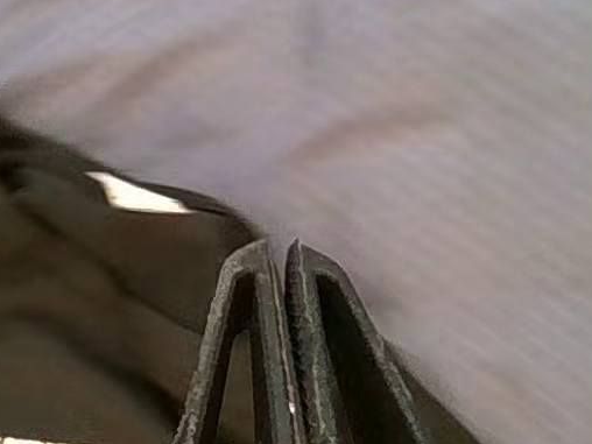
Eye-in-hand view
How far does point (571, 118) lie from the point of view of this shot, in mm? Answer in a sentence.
From where the picture was taken, point (571, 118) is about 288 mm away.
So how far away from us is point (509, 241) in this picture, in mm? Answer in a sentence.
The photo places point (509, 241) at a depth of 287 mm.
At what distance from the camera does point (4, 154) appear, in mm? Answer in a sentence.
Point (4, 154) is at a depth of 303 mm.
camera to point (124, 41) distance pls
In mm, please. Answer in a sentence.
The camera's distance to point (124, 41) comes out to 312 mm.
